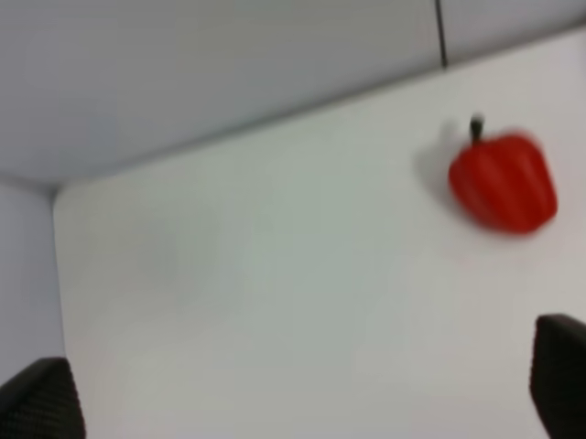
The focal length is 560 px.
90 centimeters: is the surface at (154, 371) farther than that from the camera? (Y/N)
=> N
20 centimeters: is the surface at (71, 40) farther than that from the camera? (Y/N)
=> Y
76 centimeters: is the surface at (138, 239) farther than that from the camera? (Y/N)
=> N
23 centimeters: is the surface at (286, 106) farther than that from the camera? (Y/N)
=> Y
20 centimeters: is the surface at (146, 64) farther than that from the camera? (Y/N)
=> Y
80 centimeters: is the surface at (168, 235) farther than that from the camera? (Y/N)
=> N
